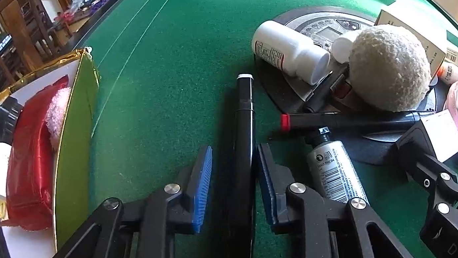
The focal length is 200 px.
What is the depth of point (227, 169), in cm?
12.6
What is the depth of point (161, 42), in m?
0.226
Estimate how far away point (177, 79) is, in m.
0.182
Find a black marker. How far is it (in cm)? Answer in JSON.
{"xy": [241, 210], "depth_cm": 9.4}
